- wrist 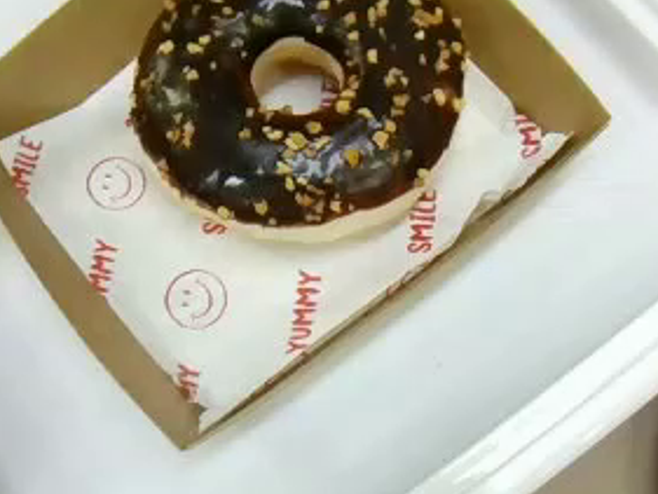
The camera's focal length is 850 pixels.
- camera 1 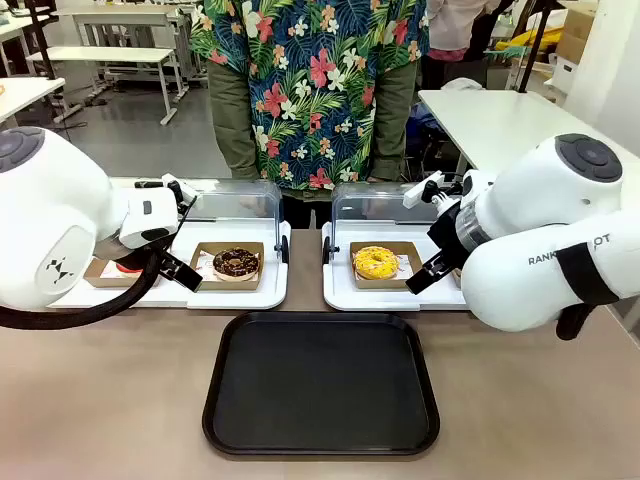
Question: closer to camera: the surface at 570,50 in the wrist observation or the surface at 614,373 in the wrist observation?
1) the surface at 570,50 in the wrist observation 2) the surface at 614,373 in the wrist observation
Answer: 2

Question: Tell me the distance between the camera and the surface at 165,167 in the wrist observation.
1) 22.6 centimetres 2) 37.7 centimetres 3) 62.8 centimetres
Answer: 1

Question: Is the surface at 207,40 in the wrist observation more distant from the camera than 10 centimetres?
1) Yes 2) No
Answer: 1

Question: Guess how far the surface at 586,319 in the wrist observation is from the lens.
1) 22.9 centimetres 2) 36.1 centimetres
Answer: 1

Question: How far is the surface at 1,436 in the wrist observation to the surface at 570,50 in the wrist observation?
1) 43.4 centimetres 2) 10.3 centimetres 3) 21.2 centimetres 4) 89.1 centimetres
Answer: 3

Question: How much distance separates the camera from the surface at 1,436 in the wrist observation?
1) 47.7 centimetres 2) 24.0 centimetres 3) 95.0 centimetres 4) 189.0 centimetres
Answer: 2

